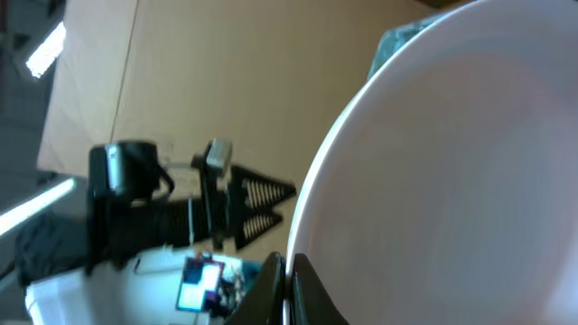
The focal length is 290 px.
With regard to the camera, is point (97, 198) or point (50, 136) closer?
point (97, 198)

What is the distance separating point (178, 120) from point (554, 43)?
0.723 m

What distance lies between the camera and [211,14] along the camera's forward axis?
2.248 feet

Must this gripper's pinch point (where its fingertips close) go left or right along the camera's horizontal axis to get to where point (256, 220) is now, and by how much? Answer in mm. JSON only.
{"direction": "left", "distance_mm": 32}

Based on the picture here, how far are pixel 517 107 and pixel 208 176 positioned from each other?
311 millimetres

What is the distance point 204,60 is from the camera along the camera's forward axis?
70.4 centimetres

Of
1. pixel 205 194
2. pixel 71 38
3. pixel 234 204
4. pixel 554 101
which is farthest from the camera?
pixel 71 38

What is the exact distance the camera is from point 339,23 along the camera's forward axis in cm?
72.5

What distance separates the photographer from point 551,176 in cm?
13.4

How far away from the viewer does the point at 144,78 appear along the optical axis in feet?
2.291

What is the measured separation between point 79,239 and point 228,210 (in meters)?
0.150

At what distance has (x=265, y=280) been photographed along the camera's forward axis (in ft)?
0.238

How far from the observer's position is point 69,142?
2.305 feet

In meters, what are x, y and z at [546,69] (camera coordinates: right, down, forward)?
(0.103, -0.036, 0.115)

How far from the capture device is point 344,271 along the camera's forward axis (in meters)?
0.105

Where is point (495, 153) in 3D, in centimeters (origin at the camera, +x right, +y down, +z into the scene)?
(8.8, -0.3, 12.2)

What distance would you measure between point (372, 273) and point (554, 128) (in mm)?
104

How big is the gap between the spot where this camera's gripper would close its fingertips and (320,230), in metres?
0.017

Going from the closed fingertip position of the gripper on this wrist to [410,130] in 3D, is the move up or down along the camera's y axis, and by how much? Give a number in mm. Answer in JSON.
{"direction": "up", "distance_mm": 46}

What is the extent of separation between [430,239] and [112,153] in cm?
32.4

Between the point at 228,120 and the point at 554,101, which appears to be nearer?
the point at 554,101

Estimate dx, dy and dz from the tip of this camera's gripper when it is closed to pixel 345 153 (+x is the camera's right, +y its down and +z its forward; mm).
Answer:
(20, -37, 6)

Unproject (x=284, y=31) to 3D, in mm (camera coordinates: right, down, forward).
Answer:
(-4, -317, 712)

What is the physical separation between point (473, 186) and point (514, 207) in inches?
1.09

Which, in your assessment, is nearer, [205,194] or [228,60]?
[205,194]

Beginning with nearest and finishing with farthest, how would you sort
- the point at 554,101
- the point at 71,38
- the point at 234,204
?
the point at 554,101 < the point at 234,204 < the point at 71,38

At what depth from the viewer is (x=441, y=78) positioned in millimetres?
104
